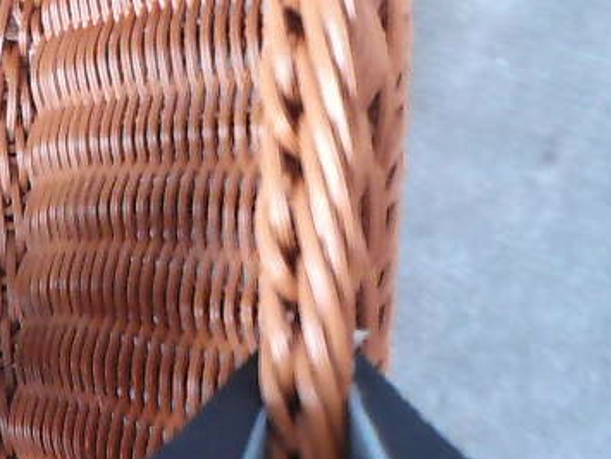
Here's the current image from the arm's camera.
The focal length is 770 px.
Can you tell how far point (267, 298) is from the camera? Answer: 105 millimeters.
Can you tell how far point (123, 207) is from the camera? Answer: 222 millimeters.
Can you tell how far point (469, 320) is from the camera? Answer: 265 millimeters.
Can you tell how far point (54, 91) is from the camera? Answer: 250 millimeters.
Can you tell how far point (166, 387) is from the camera? Answer: 202 millimeters.
